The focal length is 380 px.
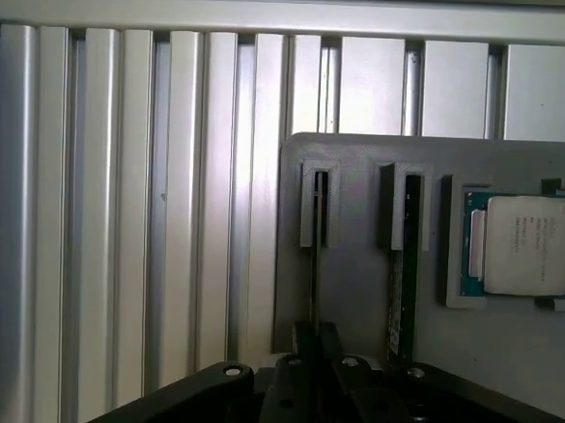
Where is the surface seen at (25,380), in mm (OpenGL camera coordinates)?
(-121, -80, -177)

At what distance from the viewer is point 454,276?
16.0 cm

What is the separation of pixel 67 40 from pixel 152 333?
5.62 inches

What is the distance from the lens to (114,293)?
17.8 cm

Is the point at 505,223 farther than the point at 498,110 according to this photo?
No

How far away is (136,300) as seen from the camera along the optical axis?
177 millimetres

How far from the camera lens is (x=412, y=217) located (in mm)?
148

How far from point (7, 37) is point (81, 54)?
33 millimetres

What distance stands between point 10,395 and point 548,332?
0.828 feet

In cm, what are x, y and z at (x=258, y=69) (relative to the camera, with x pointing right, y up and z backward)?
(-1.1, 6.6, -17.8)

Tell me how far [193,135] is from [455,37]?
13.1cm

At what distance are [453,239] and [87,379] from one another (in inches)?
7.01

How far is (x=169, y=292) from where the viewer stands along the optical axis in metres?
0.177

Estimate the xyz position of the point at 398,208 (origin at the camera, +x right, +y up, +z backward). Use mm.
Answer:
(45, 1, -148)

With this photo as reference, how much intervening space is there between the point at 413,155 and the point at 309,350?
0.099 metres

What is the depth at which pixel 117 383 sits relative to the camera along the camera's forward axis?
0.580 feet

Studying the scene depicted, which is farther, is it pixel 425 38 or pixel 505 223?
pixel 425 38

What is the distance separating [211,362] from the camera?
0.177m

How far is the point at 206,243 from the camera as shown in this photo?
178 millimetres

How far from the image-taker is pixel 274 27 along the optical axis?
17.6 cm
